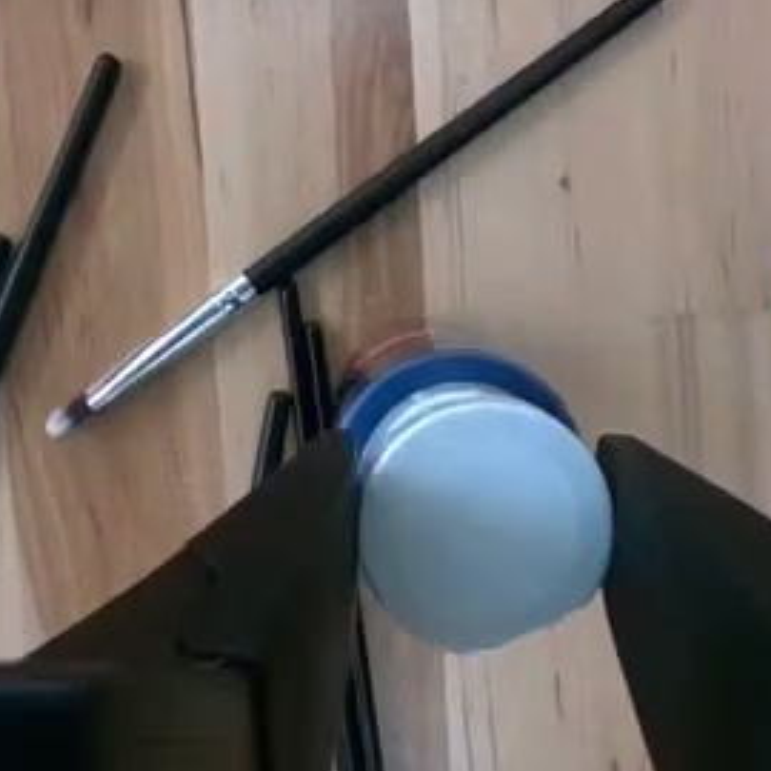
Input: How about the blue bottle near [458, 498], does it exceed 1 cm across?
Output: Yes
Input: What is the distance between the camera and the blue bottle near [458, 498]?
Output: Roughly 94 mm from the viewpoint.
